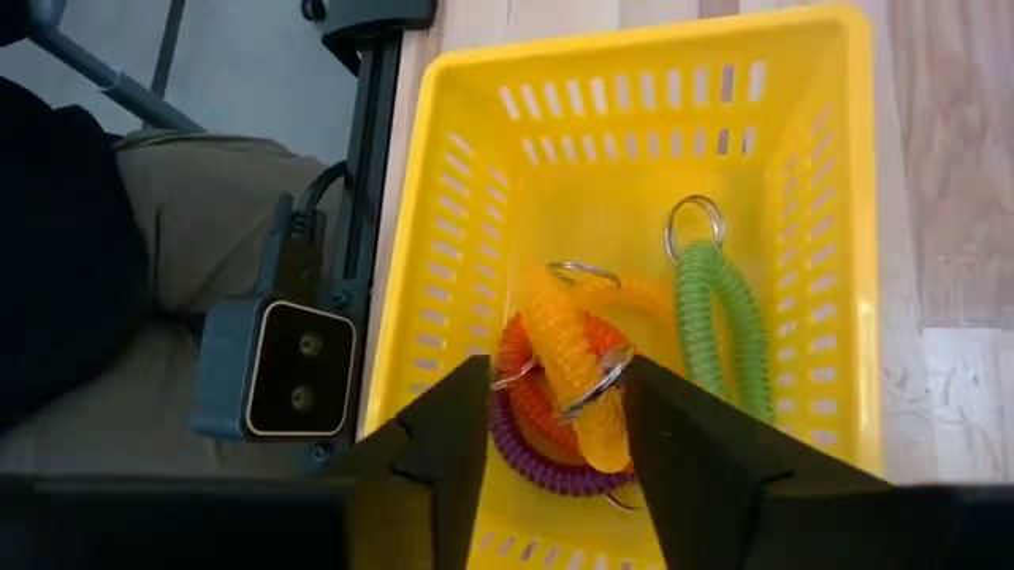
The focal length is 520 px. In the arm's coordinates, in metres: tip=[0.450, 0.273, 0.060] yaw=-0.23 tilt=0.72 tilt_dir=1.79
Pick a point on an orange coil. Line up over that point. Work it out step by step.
Orange coil: pixel (550, 314)
Spot straight below the gripper: (581, 383)
Gap right in the image ≈ -0.008 m
Gap up in the image ≈ 0.019 m
Image right, in the arm's axes = (cos(yaw), sin(yaw)) = (cos(-0.23), sin(-0.23)) = (0.974, -0.228)
Image up, in the arm's axes = (-sin(yaw), cos(yaw)) = (0.228, 0.974)
Move = gap right · image right + gap up · image up = -0.008 · (0.974, -0.228) + 0.019 · (0.228, 0.974) = (-0.003, 0.020) m
Target = tip + move = (0.450, 0.273) + (-0.003, 0.020) = (0.447, 0.293) m
Distance to move = √((-0.003)² + 0.020²) = 0.02022 m
Lined up before the move (within 0.02 m)? 0.02022 ≥ 0.02, so no
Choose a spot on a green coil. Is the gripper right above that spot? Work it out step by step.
Green coil: pixel (709, 276)
Spot straight below the gripper: (581, 383)
Gap right in the image ≈ 0.033 m
Gap up in the image ≈ 0.031 m
Image right, in the arm's axes = (cos(yaw), sin(yaw)) = (cos(-0.23), sin(-0.23)) = (0.974, -0.228)
Image up, in the arm's axes = (-sin(yaw), cos(yaw)) = (0.228, 0.974)
Move = gap right · image right + gap up · image up = 0.033 · (0.974, -0.228) + 0.031 · (0.228, 0.974) = (0.039, 0.023) m
Target = tip + move = (0.450, 0.273) + (0.039, 0.023) = (0.489, 0.296) m
Distance to move = √(0.039² + 0.023²) = 0.045 m
Lined up (within 0.02 m)? 0.045 ≥ 0.02, so no
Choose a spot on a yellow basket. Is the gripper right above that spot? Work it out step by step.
Yellow basket: pixel (579, 129)
Spot straight below the gripper: (581, 383)
Gap right in the image ≈ -0.001 m
Gap up in the image ≈ 0.082 m
Image right, in the arm's axes = (cos(yaw), sin(yaw)) = (cos(-0.23), sin(-0.23)) = (0.974, -0.228)
Image up, in the arm's axes = (-sin(yaw), cos(yaw)) = (0.228, 0.974)
Move = gap right · image right + gap up · image up = -0.001 · (0.974, -0.228) + 0.082 · (0.228, 0.974) = (0.018, 0.080) m
Target = tip + move = (0.450, 0.273) + (0.018, 0.080) = (0.468, 0.353) m
Distance to move = √(0.018² + 0.080²) = 0.082 m
Lined up (within 0.02 m)? 0.082 ≥ 0.02, so no
